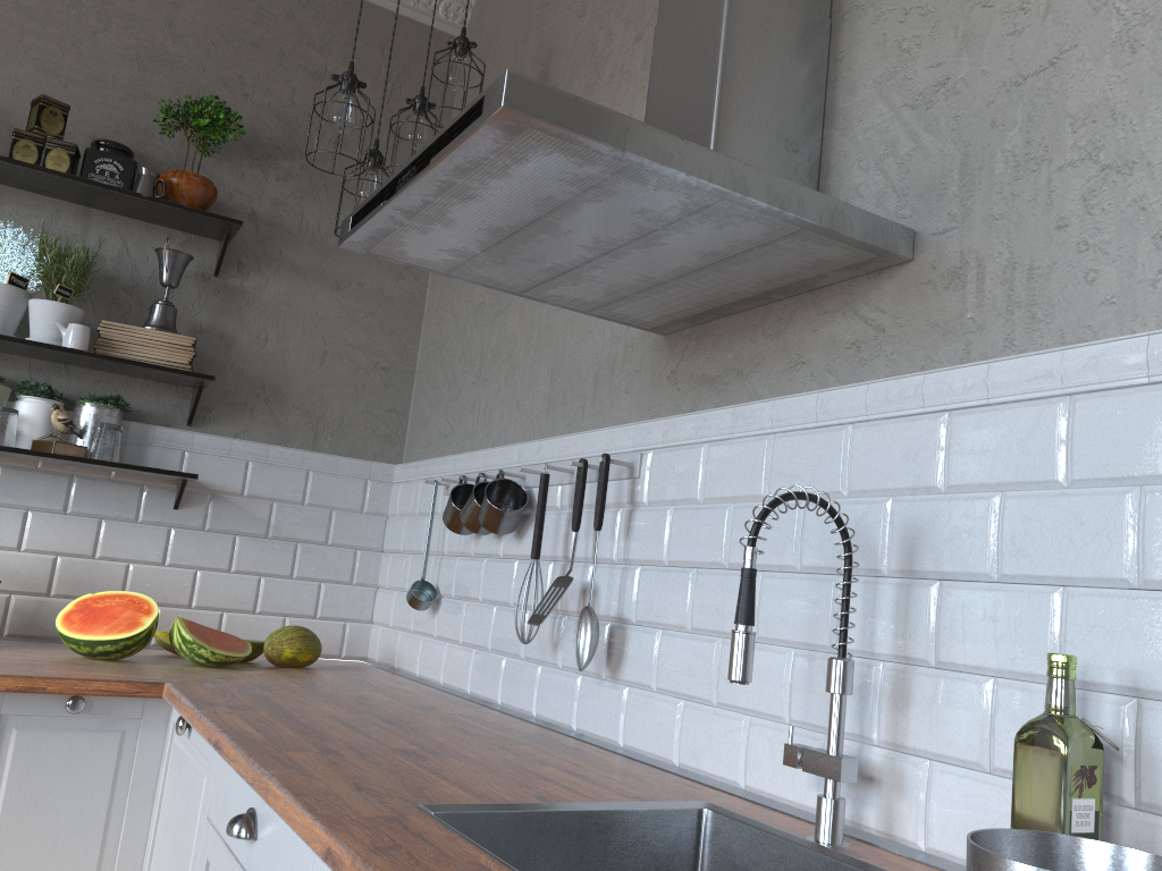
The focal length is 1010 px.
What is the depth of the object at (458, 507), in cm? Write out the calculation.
Edges: (461, 476), (458, 534)
True size ≈ 15.7 cm
Size in pixels = sqrt((461 - 458)^2 + (534 - 476)^2) = 58 px
Distance from the camera = focal length * true size / size in pixels = 1010 * 15.7 / 58 = 273.4 cm
